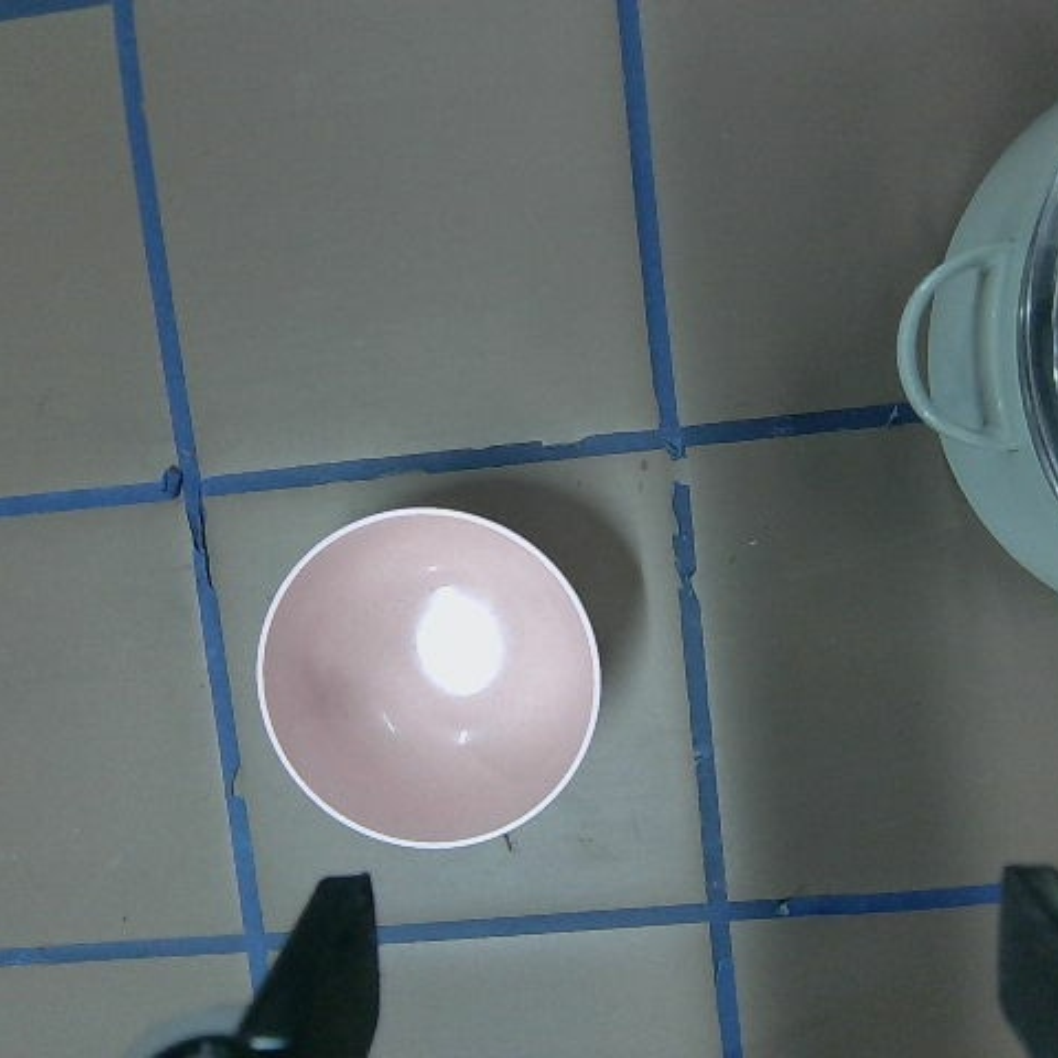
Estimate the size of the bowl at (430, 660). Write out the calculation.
True span ≈ 14.8 cm
Edges: (375, 517), (483, 839)
Span in pixels = √((483 − 375)² + (839 − 517)²) = 340 px
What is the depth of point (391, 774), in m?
0.480
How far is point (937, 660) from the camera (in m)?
0.489
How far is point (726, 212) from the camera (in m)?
0.474
